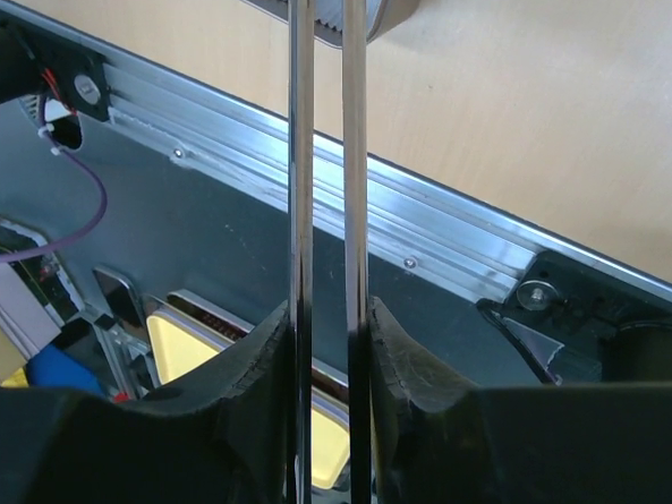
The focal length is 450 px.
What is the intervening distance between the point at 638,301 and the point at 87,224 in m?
0.61

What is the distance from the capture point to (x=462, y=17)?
240 millimetres

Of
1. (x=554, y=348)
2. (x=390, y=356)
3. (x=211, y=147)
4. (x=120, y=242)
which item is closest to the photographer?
(x=390, y=356)

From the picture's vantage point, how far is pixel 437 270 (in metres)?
0.36

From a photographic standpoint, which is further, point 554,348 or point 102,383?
point 102,383

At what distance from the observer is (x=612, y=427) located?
1.23 inches

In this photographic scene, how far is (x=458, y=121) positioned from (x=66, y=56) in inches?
14.15

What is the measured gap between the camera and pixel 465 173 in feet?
0.97

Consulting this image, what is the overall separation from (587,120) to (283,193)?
23.7cm

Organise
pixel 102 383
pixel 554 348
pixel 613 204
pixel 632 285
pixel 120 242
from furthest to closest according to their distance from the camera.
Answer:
pixel 102 383, pixel 120 242, pixel 554 348, pixel 632 285, pixel 613 204

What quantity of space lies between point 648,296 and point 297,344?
0.28m

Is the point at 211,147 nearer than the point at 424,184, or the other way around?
the point at 424,184

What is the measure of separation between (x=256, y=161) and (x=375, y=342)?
305mm

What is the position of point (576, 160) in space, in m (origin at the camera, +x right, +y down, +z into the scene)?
(0.140, -0.054, 0.256)

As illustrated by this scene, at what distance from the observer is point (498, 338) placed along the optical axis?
14.69 inches

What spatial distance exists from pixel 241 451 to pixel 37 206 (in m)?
0.71

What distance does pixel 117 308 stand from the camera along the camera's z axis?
714mm

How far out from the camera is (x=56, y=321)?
0.76 meters

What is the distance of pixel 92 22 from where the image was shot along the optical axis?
378 millimetres

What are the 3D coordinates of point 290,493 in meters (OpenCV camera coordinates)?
(-0.012, 0.063, 0.116)

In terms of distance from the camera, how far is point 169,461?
0.167 ft

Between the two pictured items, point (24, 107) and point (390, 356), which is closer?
point (390, 356)

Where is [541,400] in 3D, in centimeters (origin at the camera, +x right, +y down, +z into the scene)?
(1.5, 1.1, 3.3)
